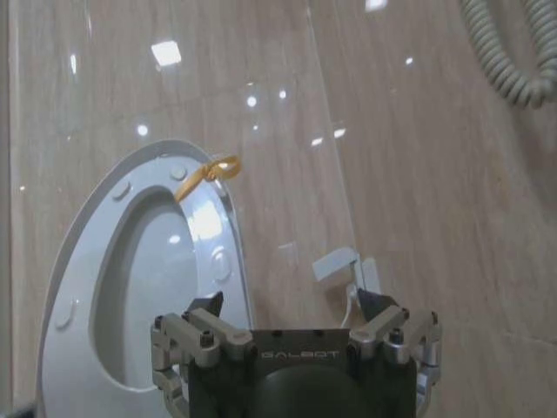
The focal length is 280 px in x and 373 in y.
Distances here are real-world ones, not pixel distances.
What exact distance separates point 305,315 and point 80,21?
3.614 feet

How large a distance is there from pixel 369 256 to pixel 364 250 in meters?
0.042

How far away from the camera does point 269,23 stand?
101.1 cm

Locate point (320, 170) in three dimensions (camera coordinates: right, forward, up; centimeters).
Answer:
(12.8, 92.0, 10.7)

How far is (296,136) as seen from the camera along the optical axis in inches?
37.15

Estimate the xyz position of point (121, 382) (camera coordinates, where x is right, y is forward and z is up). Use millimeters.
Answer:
(-297, 520, -235)

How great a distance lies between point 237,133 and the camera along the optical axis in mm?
953

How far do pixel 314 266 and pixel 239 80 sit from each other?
561 millimetres

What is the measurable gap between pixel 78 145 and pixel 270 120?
2.133 ft

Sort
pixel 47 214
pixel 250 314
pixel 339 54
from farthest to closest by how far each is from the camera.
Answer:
pixel 47 214
pixel 339 54
pixel 250 314

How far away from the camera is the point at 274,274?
2.888 ft

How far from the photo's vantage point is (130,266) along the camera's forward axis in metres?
0.611

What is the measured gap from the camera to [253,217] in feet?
2.982

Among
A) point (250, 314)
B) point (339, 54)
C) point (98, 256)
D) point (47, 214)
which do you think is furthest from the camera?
point (47, 214)

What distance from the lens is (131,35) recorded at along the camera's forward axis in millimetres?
1002

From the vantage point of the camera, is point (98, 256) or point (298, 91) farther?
point (298, 91)

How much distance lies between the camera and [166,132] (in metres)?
0.953

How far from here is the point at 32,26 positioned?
0.997m

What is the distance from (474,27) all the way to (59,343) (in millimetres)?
698

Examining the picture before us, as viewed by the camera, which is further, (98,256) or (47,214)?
(47,214)

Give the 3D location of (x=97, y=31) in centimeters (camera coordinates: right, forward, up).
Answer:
(-65.9, 100.1, 48.9)

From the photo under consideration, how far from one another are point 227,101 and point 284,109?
196mm
